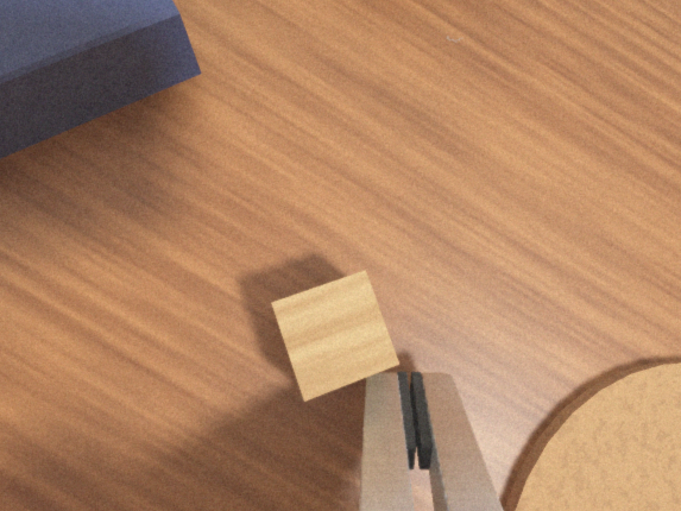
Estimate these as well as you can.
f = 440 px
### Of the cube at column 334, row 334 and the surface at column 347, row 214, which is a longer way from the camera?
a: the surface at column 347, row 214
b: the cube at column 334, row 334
a

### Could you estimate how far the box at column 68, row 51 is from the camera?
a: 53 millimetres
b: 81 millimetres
b

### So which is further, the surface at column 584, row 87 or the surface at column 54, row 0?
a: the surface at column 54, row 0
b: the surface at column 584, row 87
b

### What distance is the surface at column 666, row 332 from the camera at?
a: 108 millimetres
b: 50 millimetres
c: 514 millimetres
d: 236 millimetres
a

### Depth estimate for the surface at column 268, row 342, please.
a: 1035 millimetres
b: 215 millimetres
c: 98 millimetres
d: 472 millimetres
c

